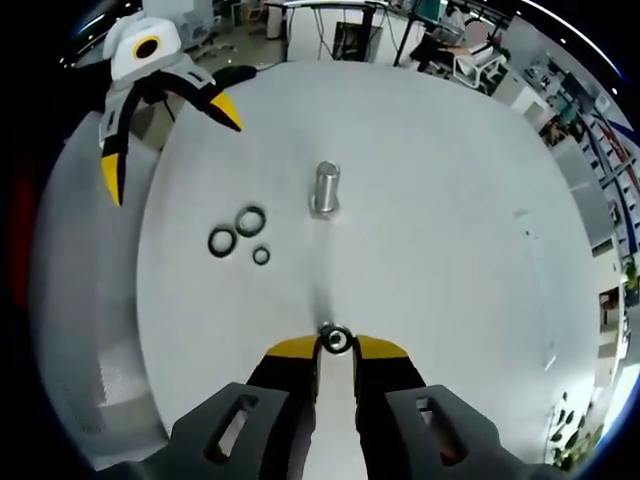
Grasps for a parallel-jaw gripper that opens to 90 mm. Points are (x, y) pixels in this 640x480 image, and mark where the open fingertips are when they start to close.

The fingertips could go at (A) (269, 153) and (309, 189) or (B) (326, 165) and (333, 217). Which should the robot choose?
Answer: B

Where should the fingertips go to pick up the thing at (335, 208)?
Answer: [[304, 177], [347, 204]]

